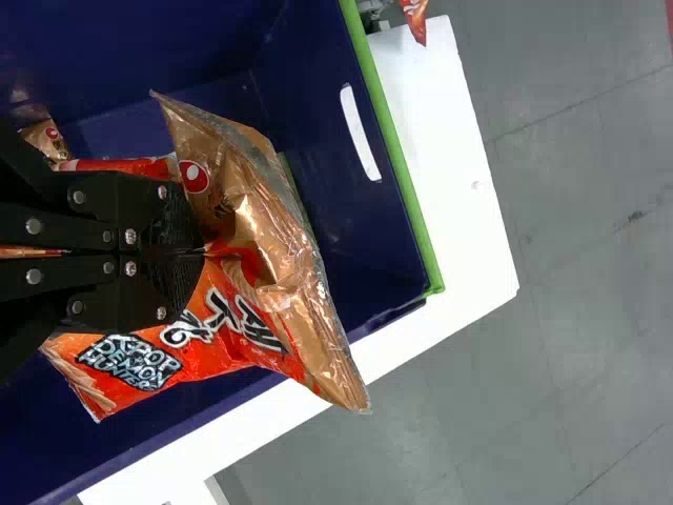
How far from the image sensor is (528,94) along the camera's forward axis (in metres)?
1.175

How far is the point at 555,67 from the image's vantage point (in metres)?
1.203

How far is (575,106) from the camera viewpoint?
1.247 meters

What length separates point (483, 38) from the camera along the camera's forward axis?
1.100 meters

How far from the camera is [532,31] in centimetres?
115.9

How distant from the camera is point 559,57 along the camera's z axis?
1.204 meters

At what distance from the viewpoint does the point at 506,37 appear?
112.7 centimetres
